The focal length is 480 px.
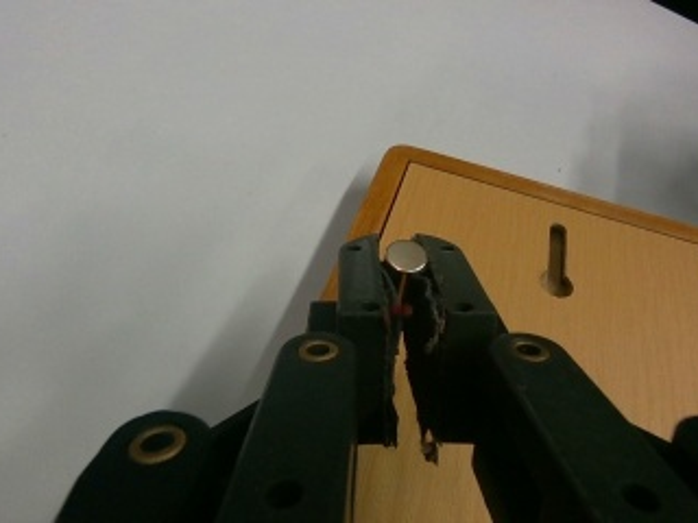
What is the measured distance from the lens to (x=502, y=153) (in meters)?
0.22

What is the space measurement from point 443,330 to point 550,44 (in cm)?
28.8

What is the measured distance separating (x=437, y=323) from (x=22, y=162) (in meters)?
0.14

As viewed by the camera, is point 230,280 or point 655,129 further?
point 655,129

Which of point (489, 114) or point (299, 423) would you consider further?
point (489, 114)

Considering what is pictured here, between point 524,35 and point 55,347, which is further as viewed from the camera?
point 524,35

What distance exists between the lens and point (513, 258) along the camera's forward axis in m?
0.14

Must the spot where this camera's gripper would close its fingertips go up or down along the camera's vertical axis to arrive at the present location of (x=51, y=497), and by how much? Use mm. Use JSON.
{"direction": "down", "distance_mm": 44}

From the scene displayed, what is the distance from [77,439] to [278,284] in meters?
0.07

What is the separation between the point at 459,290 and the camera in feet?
0.26

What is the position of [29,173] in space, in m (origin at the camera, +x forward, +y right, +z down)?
(0.147, -0.099, -0.027)

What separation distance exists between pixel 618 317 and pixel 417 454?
0.07 metres

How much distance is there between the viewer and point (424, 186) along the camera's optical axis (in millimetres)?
158

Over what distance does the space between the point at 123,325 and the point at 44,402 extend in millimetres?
25

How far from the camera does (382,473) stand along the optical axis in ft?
0.31

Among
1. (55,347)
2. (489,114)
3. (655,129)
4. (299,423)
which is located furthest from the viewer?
(655,129)

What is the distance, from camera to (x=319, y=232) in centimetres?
16.4

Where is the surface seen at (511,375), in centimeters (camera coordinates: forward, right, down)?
(6.2, 2.1, 1.5)

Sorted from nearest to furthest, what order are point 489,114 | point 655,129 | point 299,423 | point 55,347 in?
point 299,423 → point 55,347 → point 489,114 → point 655,129

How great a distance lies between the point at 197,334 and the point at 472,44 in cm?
22.8

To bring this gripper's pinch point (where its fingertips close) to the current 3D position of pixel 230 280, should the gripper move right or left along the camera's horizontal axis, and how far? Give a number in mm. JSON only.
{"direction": "left", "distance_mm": 46}

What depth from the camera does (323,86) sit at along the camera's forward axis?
0.21 metres

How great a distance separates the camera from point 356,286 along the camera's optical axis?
0.269ft

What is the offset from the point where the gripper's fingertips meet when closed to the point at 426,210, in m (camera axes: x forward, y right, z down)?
(0.037, 0.014, -0.024)

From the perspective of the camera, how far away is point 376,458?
3.76 inches

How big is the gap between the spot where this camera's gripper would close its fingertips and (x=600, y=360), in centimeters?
5.5

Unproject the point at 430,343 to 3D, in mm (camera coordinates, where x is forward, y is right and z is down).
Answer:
(80, 14, 14)
